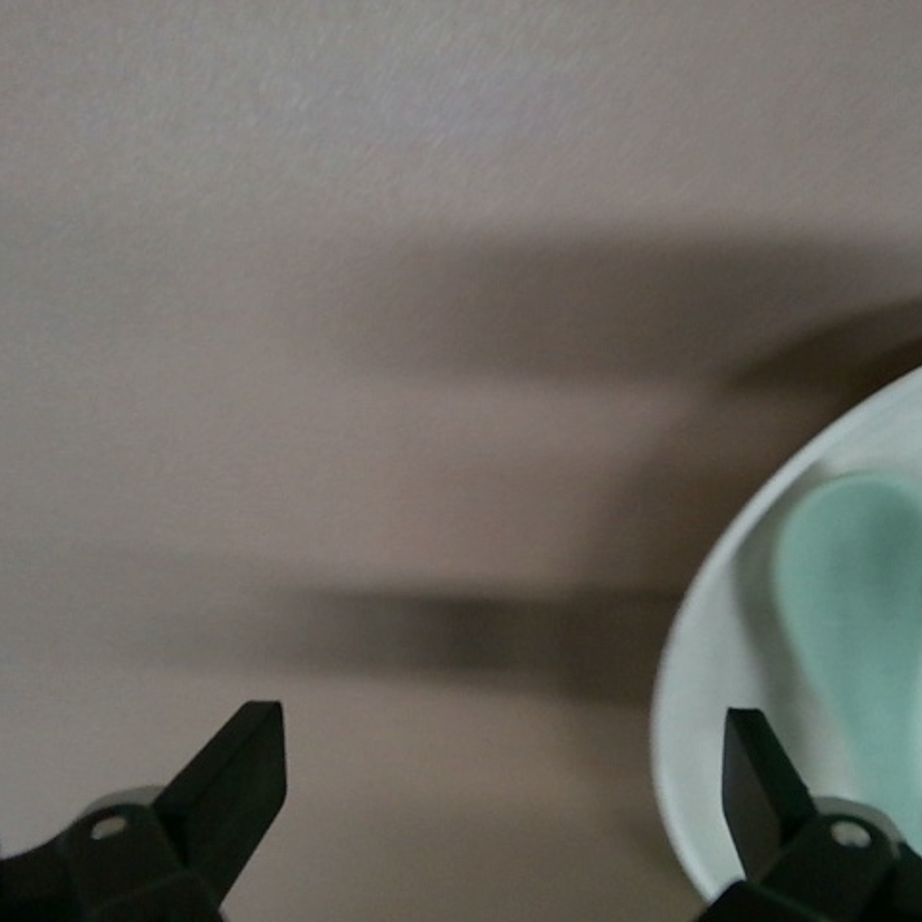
From the gripper's perspective, how far above or below its aim is the spoon @ <855, 561>? Use inches.
up by 1.5 inches
What distance along the pointing axis separates the jaws from the spoon @ <855, 561>? Use inches.
0.6 inches
How much left-right adjustment before the fingers are lined up with the spoon @ <855, 561>? Use inches.
right by 3.2 inches
